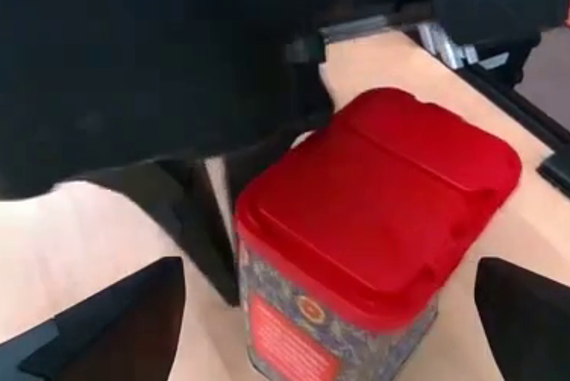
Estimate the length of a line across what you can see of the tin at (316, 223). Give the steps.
True size ≈ 4.6 cm
Endpoints: (249, 182), (437, 297)
Apparent size = sqrt((437 - 249)^2 + (297 - 182)^2) = 220 px
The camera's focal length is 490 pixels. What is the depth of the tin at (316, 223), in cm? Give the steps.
Depth = focal length * true size / apparent size = 490 * 4.6 / 220 = 10.2 cm
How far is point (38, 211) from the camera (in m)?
0.208
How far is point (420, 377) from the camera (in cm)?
16.5
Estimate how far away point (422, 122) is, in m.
0.122
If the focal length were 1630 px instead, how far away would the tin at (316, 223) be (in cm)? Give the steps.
Depth = focal length * true size / apparent size = 1630 * 4.6 / 220 = 34.1 cm
